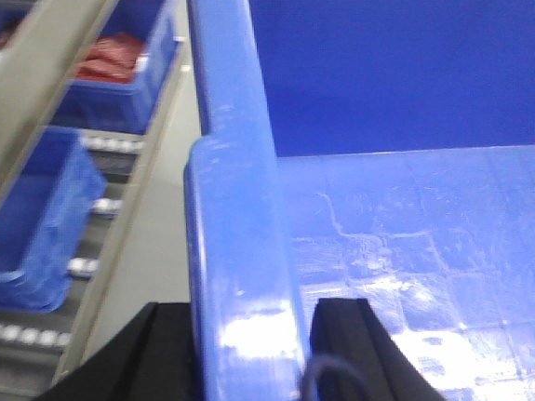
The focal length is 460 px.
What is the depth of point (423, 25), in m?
0.243
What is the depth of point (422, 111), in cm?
31.1
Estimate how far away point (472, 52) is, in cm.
26.3
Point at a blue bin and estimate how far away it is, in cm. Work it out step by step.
Pixel: (22, 283)
Endpoints: (1, 309), (88, 154)
Apparent size = √((88 - 1)² + (309 - 154)²) = 178 px
True size ≈ 32.8 cm
Distance from the camera = focal length × true size / apparent size = 460 × 32.8 / 178 = 84.8 cm
